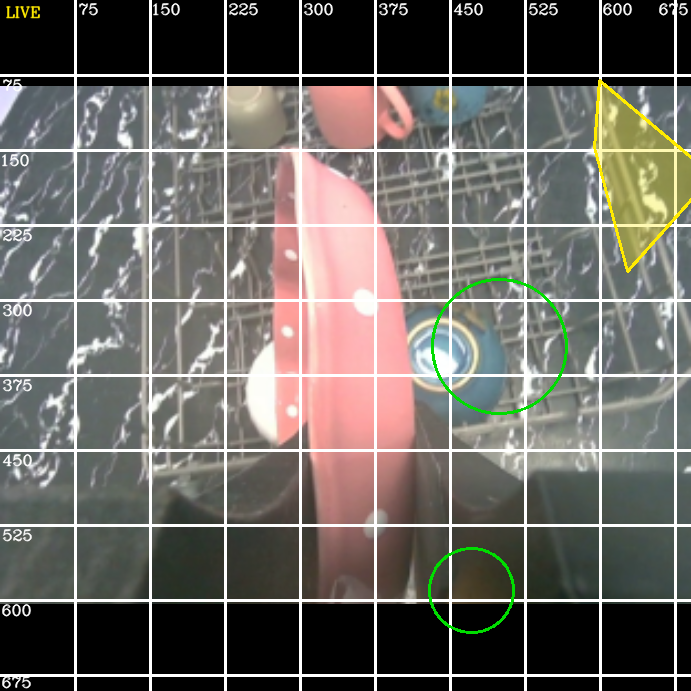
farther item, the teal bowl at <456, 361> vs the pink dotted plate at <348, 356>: teal bowl
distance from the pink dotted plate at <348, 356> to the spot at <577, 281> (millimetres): 414
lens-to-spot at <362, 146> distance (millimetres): 509
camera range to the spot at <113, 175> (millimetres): 576
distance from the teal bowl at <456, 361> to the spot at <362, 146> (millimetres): 279
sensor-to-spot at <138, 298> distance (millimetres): 524
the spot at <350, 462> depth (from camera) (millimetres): 102
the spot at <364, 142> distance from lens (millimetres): 505
